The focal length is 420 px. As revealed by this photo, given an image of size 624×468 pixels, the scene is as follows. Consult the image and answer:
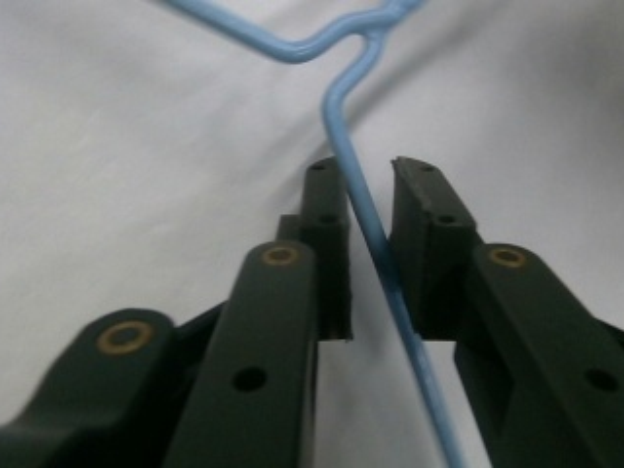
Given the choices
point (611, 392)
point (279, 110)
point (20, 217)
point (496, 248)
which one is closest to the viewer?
point (611, 392)

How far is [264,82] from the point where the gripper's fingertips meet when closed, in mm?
44

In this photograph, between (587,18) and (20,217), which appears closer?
(20,217)

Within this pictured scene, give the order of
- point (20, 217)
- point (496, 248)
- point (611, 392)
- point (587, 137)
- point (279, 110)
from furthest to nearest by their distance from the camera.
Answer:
point (587, 137) > point (279, 110) > point (20, 217) > point (496, 248) > point (611, 392)

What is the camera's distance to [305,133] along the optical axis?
0.113 metres

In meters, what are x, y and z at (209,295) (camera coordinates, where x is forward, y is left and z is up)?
(0.100, 0.023, -0.014)

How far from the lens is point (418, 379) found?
109mm

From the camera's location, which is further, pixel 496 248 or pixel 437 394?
pixel 437 394

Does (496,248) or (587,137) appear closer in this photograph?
(496,248)

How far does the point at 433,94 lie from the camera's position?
0.128 meters

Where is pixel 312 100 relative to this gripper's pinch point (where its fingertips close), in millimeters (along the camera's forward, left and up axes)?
(9, 13, 32)

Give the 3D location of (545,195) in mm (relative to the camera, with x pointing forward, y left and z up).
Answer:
(136, -78, 13)

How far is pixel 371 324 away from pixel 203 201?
5.3cm

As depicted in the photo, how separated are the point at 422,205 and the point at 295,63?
6.2cm

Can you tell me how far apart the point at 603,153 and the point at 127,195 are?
15.9 centimetres

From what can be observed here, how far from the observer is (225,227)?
10.3cm

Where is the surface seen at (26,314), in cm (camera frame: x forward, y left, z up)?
(8.9, 5.7, -1.6)

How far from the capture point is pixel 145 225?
9.8 centimetres

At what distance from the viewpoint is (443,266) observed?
0.073 m

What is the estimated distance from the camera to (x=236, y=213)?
0.344ft

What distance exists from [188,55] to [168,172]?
0.031 metres

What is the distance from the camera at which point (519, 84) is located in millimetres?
140

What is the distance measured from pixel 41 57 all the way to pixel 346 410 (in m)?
0.107

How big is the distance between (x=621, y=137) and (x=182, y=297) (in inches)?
6.51

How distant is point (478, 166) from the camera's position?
0.129 meters

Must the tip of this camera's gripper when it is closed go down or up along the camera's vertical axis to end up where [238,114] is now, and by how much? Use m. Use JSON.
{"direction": "up", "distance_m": 0.026}

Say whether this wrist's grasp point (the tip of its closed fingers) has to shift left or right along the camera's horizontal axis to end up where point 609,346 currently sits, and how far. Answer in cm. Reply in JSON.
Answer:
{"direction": "right", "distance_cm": 2.3}
